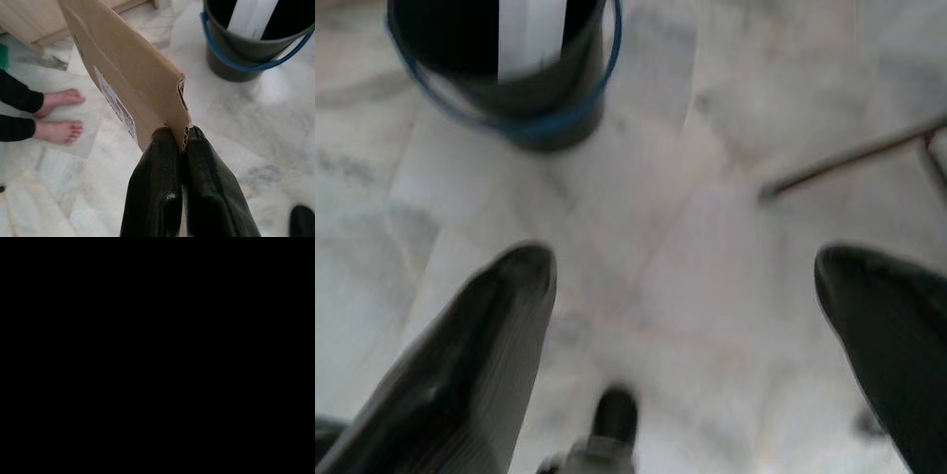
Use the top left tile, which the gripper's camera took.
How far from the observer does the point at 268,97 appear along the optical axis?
702 millimetres

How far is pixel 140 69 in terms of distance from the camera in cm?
9.5

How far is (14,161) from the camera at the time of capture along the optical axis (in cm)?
81.1

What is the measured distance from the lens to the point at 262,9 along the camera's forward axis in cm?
56.9

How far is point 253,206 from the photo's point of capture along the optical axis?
61.5 centimetres

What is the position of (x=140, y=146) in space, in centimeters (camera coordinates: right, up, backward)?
(-1.3, -2.0, -15.0)

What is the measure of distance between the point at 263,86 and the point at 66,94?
0.75 m

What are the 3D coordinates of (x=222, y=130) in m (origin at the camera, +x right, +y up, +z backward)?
(0.221, -0.040, -0.693)

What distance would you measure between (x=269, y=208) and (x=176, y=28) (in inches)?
29.27

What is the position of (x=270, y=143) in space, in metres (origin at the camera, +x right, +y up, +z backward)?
(0.371, -0.082, -0.659)

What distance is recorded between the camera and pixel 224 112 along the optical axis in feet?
2.33

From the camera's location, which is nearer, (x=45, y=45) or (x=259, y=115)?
(x=259, y=115)

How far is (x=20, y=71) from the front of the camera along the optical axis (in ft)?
2.95

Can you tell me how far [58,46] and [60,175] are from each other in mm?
574

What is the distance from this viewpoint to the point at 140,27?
2.844ft

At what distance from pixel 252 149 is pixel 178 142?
665 millimetres

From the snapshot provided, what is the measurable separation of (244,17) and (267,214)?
1.977 ft

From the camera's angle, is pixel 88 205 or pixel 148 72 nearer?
pixel 148 72

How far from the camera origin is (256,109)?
0.70m

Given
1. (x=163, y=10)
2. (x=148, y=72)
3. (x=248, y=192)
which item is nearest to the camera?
(x=148, y=72)

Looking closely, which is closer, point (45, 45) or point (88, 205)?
point (88, 205)

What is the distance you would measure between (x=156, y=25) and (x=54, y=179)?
746 mm

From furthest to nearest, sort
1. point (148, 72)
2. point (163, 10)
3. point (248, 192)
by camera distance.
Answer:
point (163, 10), point (248, 192), point (148, 72)
